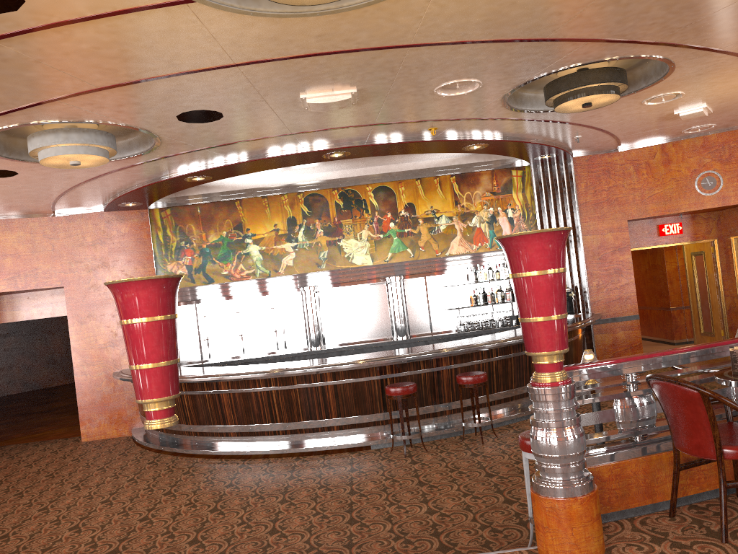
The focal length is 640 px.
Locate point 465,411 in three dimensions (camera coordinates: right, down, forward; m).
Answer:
(1.18, 1.53, 7.79)

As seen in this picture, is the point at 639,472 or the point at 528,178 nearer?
the point at 639,472

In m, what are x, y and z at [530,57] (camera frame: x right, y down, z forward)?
(1.36, -1.91, 5.36)

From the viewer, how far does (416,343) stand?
10212mm

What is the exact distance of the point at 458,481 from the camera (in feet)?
19.1

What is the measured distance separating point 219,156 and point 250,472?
3639 millimetres

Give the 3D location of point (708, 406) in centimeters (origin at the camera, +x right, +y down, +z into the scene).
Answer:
(166, 59, 312)

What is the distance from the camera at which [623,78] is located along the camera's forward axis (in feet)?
20.2

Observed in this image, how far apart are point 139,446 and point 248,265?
3.20m

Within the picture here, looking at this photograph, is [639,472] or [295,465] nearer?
[639,472]

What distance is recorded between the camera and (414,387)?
22.8ft

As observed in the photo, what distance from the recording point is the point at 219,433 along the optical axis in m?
7.98

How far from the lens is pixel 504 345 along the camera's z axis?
7.95 m

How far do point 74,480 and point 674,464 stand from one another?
6.74 metres

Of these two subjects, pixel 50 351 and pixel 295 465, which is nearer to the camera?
pixel 295 465

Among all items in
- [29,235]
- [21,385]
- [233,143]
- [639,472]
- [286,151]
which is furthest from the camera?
[21,385]

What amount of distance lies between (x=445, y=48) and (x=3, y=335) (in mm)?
19027

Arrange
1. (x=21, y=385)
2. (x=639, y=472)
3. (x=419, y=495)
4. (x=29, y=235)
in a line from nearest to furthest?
(x=639, y=472) < (x=419, y=495) < (x=29, y=235) < (x=21, y=385)

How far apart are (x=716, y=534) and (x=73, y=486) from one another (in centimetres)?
665

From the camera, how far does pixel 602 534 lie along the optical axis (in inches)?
125

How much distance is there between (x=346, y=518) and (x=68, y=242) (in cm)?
711

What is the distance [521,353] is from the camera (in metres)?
8.11

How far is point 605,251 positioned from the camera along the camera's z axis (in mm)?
10236
